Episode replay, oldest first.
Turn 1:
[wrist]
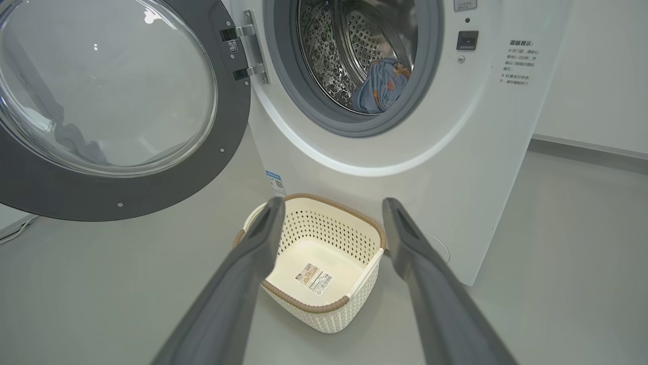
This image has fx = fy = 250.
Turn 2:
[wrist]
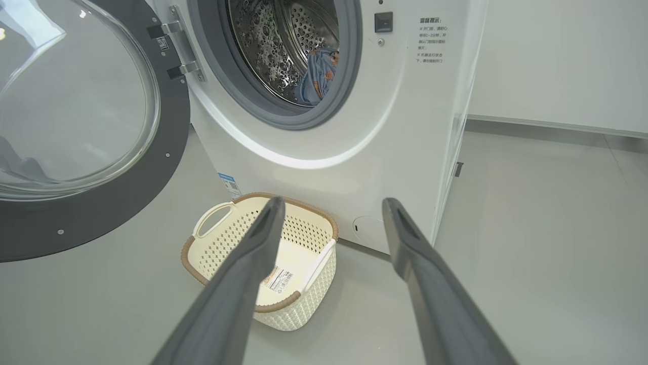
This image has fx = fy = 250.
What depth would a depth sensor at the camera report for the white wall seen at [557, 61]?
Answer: Approximately 69.7 centimetres.
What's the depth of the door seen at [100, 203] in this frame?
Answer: Approximately 40.9 centimetres.
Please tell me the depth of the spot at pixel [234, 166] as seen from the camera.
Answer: Approximately 63.5 centimetres.
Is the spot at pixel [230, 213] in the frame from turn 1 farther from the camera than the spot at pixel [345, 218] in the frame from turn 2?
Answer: Yes.
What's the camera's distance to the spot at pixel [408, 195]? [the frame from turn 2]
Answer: Approximately 43.1 centimetres.
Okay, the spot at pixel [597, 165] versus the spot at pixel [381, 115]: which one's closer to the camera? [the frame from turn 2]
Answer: The spot at pixel [381, 115].
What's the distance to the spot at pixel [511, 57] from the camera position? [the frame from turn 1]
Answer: Approximately 27.1 centimetres.
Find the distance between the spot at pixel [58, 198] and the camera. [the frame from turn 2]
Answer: Approximately 36.3 centimetres.
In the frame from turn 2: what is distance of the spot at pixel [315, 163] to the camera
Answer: Approximately 49.9 centimetres.
